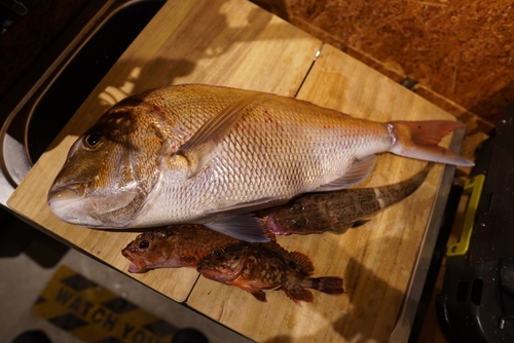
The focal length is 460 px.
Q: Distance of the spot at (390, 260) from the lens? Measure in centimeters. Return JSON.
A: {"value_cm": 71.3}
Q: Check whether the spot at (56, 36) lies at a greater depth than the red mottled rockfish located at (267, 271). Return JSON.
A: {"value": true}
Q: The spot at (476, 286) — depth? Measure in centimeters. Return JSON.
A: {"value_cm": 69.7}
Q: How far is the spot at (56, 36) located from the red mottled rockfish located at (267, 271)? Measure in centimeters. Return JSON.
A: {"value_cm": 52.0}
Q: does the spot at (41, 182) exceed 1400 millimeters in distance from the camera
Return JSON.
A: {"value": false}
